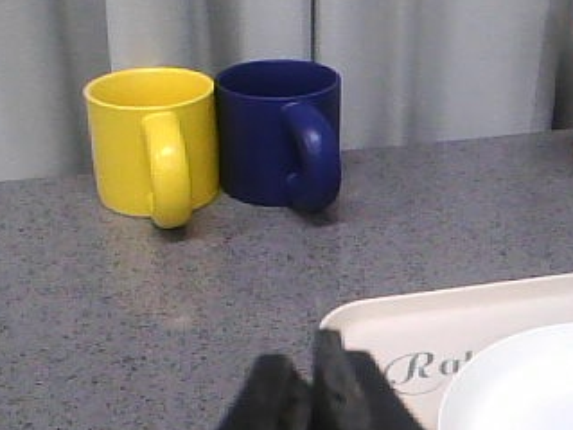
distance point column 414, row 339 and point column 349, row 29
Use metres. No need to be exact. 0.28 m
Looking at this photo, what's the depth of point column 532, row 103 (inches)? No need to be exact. 28 in
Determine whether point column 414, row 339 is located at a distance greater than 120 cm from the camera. No
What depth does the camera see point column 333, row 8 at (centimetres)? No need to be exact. 65 cm
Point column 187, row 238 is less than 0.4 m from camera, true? No
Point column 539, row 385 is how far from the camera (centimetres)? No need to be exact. 43 cm
